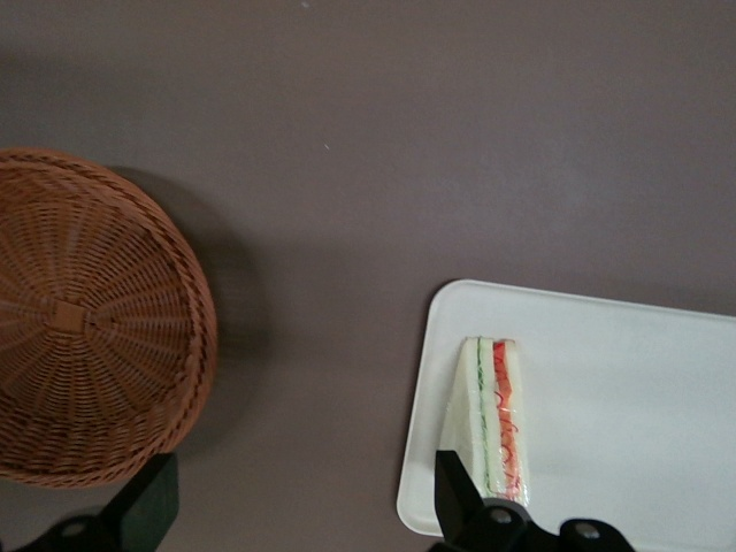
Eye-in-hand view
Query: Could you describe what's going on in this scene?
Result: A round woven basket sits on the left of a plain greyish-brown surface, and a rectangular tray holding a sandwich wedge is on the right. Two dark gripper fingers reach in from the bottom edge, one of them close to the sandwich.
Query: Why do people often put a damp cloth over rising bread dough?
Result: To stop it drying out
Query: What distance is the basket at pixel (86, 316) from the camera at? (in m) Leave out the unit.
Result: 0.407
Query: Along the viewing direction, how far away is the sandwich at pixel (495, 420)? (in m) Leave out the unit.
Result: 0.377
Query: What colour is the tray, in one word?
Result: White
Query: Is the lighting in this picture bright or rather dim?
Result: Rather dim
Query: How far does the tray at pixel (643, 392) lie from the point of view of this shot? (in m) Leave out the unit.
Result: 0.435
